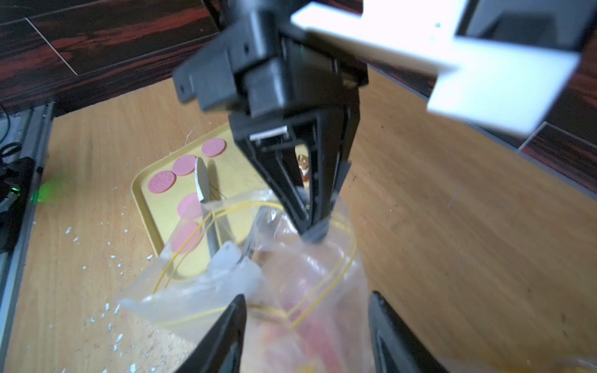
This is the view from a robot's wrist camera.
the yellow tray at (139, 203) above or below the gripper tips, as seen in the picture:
Above
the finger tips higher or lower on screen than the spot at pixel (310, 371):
Higher
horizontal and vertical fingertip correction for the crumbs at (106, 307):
Left 0.235 m and down 0.146 m
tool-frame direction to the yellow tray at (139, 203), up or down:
Down
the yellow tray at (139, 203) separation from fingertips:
0.337 m
